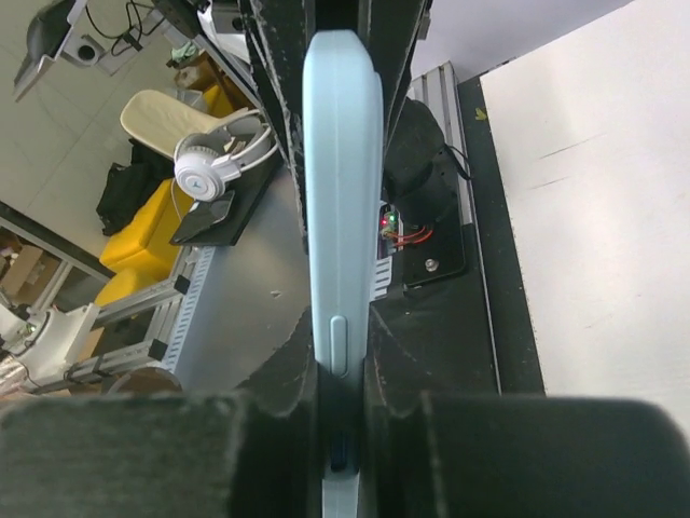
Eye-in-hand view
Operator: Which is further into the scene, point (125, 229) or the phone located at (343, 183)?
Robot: point (125, 229)
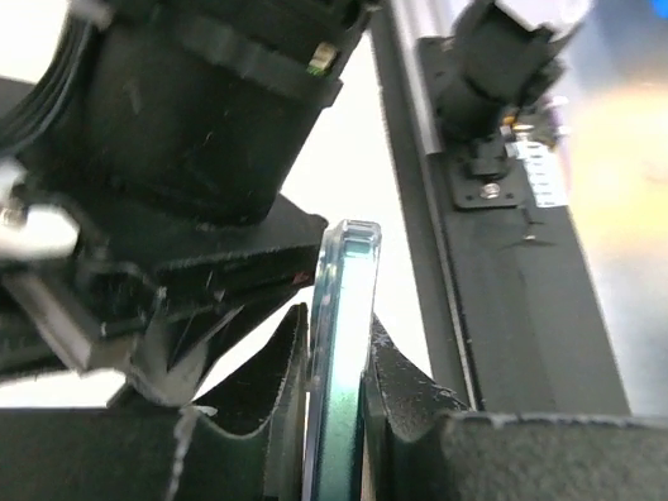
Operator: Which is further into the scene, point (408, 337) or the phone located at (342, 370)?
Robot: point (408, 337)
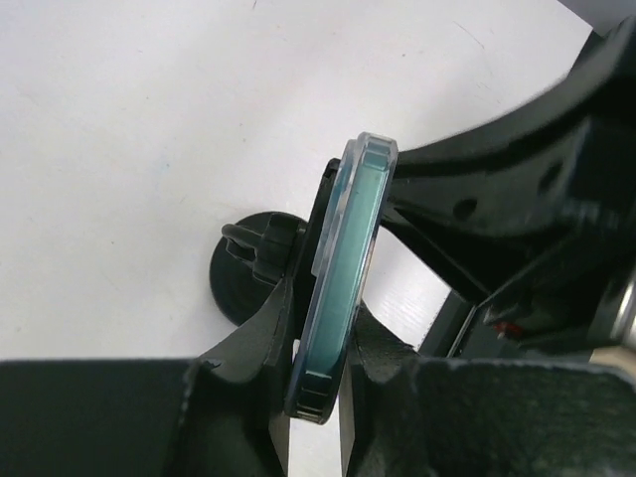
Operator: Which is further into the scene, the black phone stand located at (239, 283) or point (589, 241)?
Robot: the black phone stand located at (239, 283)
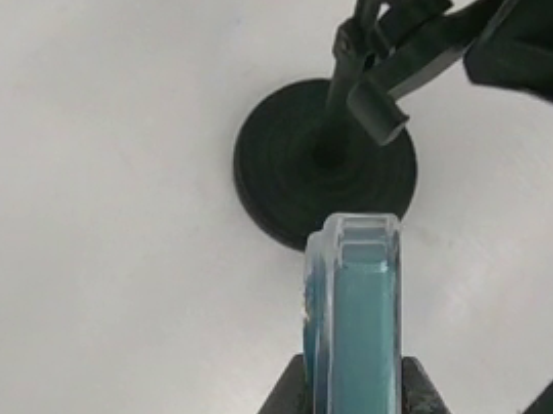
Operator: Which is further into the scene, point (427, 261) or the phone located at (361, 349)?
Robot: point (427, 261)
